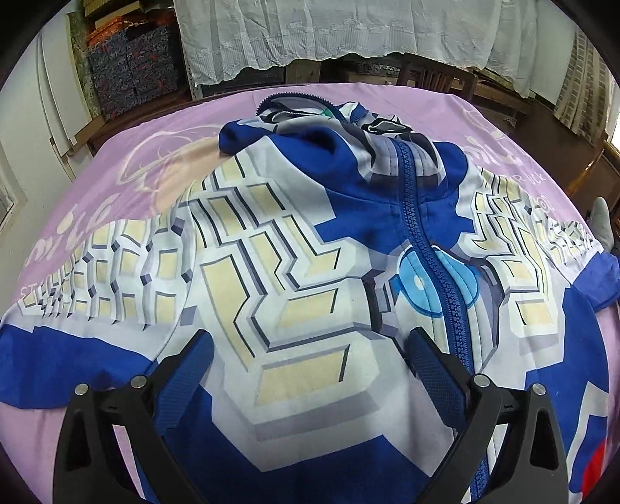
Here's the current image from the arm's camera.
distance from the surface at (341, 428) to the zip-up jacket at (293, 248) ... 10.3 cm
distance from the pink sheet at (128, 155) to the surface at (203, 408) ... 35.9 cm
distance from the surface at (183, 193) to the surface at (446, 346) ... 19.4 cm
